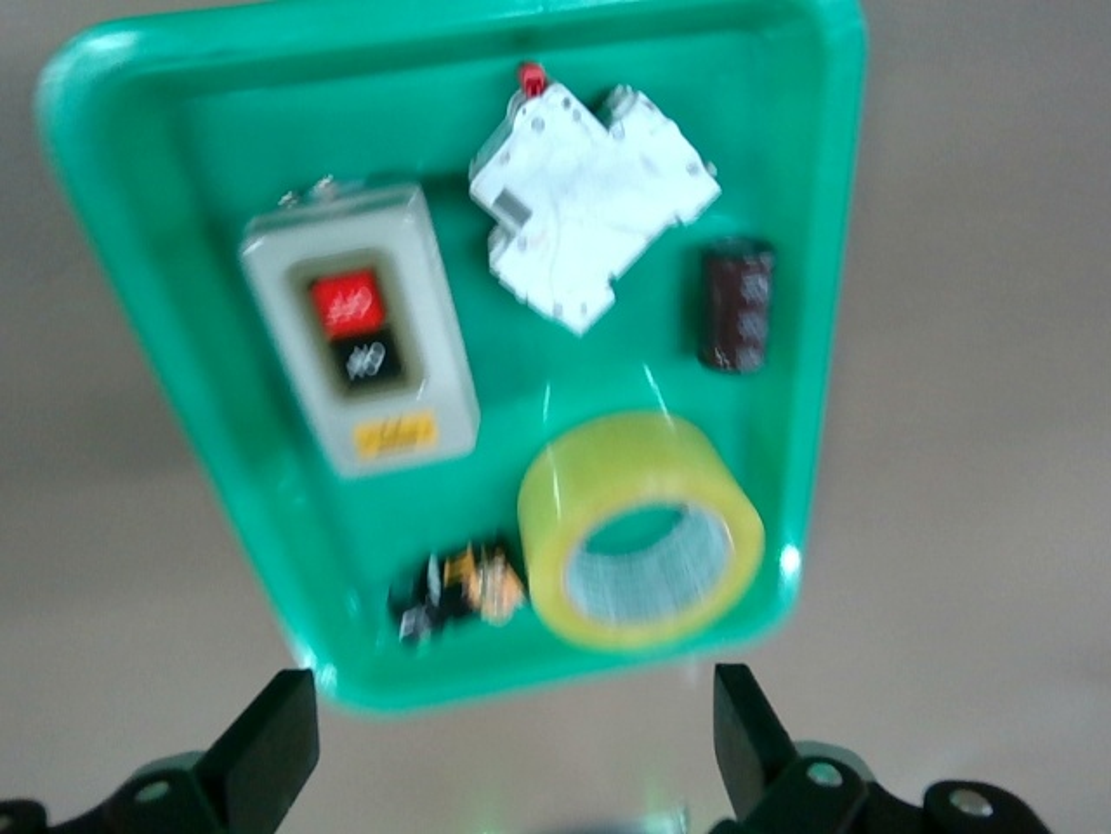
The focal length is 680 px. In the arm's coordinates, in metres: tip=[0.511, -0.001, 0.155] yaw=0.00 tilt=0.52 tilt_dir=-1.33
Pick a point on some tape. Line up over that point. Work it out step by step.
Tape: at (657, 591)
Spot straight below the gripper: (486, 364)
Offset right in the image ≈ 0.078 m
Offset up in the image ≈ -0.123 m
Image right, in the arm's axes = (cos(yaw), sin(yaw)) = (cos(0.00), sin(0.00)) = (1.000, 0.000)
Image up, in the arm's axes = (-sin(yaw), cos(yaw)) = (0.000, 1.000)
Move = offset right × image right + offset up × image up = 0.078 × (1.000, 0.000) + (-0.123) × (0.000, 1.000) = (0.078, -0.123) m
Target = tip + move = (0.511, -0.001) + (0.078, -0.123) = (0.589, -0.124) m
Length of the move = √(0.078² + (-0.123)²) = 0.146 m
Lined up before the move (within 0.02 m)? 0.146 ≥ 0.02, so no
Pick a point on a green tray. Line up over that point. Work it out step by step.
Green tray: at (183, 120)
Spot straight below the gripper: (486, 364)
Offset right in the image ≈ -0.095 m
Offset up in the image ≈ 0.105 m
Image right, in the arm's axes = (cos(yaw), sin(yaw)) = (cos(0.00), sin(0.00)) = (1.000, 0.000)
Image up, in the arm's axes = (-sin(yaw), cos(yaw)) = (0.000, 1.000)
Move = offset right × image right + offset up × image up = -0.095 × (1.000, 0.000) + 0.105 × (0.000, 1.000) = (-0.095, 0.105) m
Target = tip + move = (0.511, -0.001) + (-0.095, 0.105) = (0.416, 0.104) m
Length of the move = √((-0.095)² + 0.105²) = 0.142 m
Lined up before the move (within 0.02 m)? 0.142 ≥ 0.02, so no
